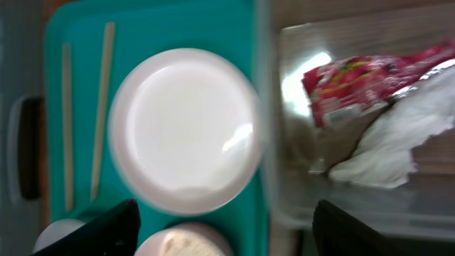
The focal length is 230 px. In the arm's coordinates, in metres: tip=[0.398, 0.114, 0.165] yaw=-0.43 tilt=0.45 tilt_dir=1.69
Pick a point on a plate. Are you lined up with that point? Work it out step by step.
Plate: pixel (185, 146)
Going straight down, the gripper lands at: (261, 155)
Offset right in the picture ≈ -0.090 m
Offset up in the picture ≈ 0.004 m
Picture right, in the arm's axes = (cos(yaw), sin(yaw)) = (cos(-0.43), sin(-0.43)) = (0.909, -0.417)
Picture up, in the arm's axes = (-sin(yaw), cos(yaw)) = (0.417, 0.909)
Move = offset right · picture right + offset up · picture up = -0.090 · (0.909, -0.417) + 0.004 · (0.417, 0.909) = (-0.080, 0.041) m
Goal = tip + move = (0.398, 0.114) + (-0.080, 0.041) = (0.318, 0.155) m
Distance to move = √((-0.080)² + 0.041²) = 0.090 m
Lined up (within 0.02 m)? 0.090 ≥ 0.02, so no
